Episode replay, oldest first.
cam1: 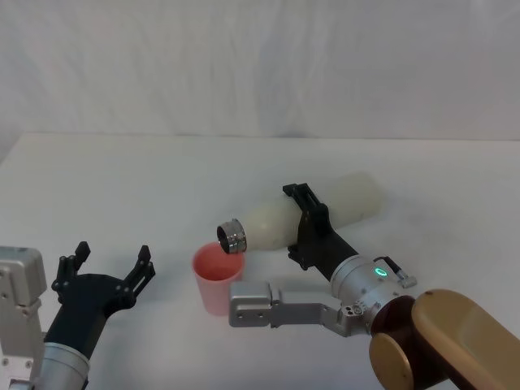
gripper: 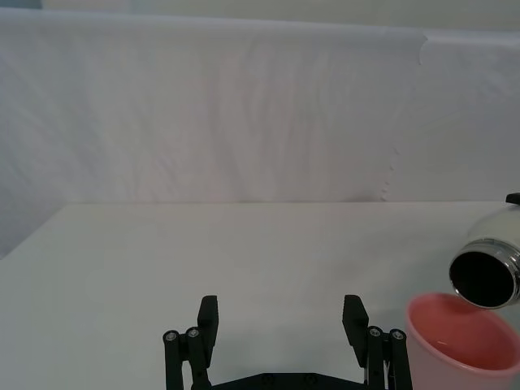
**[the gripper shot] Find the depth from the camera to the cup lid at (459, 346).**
266 millimetres

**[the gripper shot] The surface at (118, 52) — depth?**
476 millimetres

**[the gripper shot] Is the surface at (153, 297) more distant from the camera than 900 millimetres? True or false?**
false

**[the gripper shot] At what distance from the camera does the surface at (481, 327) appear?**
258 millimetres

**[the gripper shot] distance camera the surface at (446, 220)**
582 millimetres

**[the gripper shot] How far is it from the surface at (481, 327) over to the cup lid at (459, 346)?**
24 millimetres

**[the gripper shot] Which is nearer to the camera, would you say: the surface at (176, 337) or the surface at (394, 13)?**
the surface at (176, 337)

